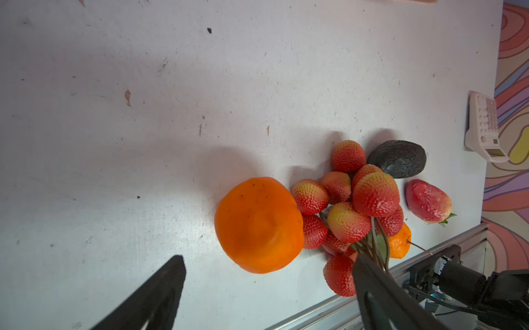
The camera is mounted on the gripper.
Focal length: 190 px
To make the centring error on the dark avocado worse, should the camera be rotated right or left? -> Left
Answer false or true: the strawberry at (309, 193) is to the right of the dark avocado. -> False
